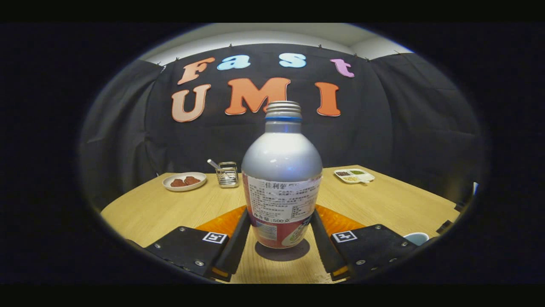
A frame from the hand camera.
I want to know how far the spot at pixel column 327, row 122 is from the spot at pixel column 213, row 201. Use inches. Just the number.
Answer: 31
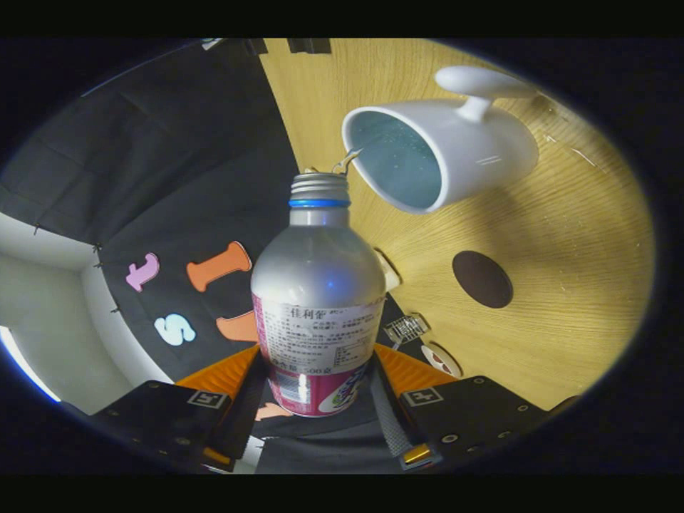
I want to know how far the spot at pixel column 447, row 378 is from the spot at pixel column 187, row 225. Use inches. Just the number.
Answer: 43
